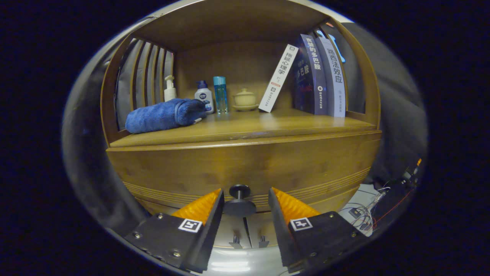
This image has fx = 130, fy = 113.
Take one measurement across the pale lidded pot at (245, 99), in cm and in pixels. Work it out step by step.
True size ~ 7.1 cm
Edge pixels: (233, 101), (256, 98)
Apparent size = sqrt((256 - 233)**2 + (101 - 98)**2) = 23 px
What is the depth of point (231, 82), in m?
0.422
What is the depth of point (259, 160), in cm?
13.4
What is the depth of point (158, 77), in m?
0.285
